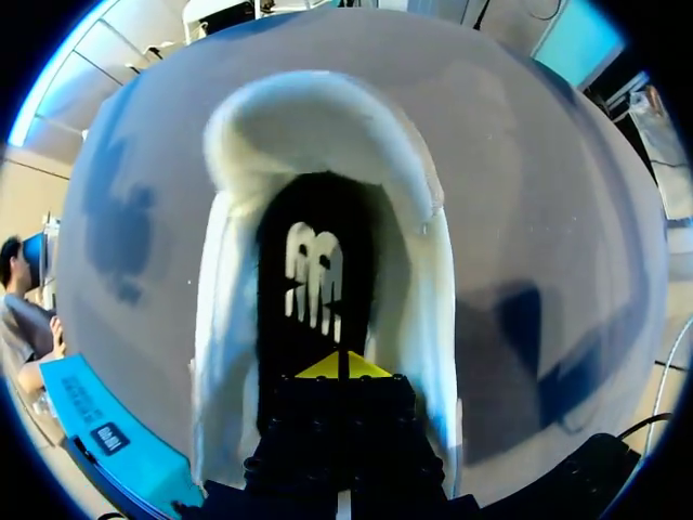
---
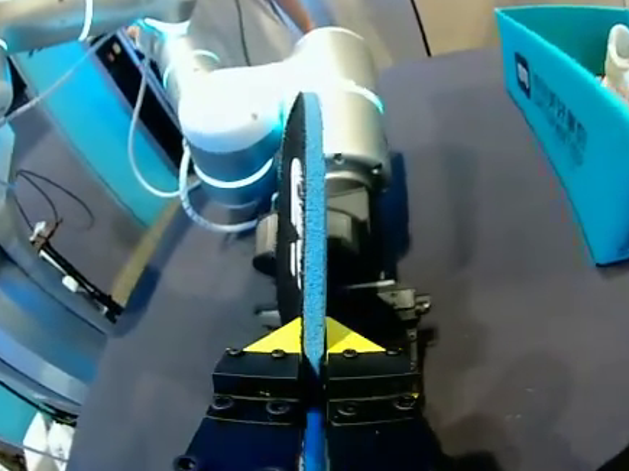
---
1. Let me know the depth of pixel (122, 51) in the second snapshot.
1.930 meters
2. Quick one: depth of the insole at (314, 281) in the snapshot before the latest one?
0.108 meters
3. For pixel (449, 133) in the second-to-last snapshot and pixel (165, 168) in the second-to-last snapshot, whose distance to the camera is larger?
pixel (165, 168) in the second-to-last snapshot
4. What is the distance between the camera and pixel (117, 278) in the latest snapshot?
2.098 meters
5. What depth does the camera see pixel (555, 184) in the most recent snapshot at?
0.260 meters
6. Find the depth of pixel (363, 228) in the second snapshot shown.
0.188 meters
